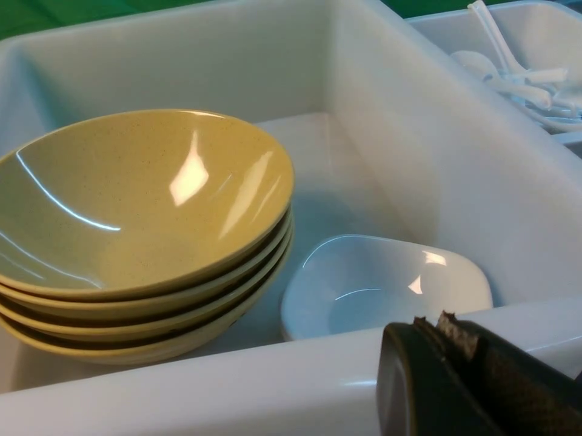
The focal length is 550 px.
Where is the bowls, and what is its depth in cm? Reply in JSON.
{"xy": [128, 223], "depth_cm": 46.2}
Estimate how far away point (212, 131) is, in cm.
45.8
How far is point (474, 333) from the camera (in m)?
0.108
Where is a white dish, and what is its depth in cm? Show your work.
Pixel: (382, 284)
Opposite edges: (286, 292), (477, 267)
Apparent size = sqrt((477 - 286)^2 + (292 - 267)^2) = 193 px
Physical size: about 12.8 cm
Depth = focal length * physical size / apparent size = 550 * 12.8 / 193 = 36.5 cm
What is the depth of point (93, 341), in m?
0.301
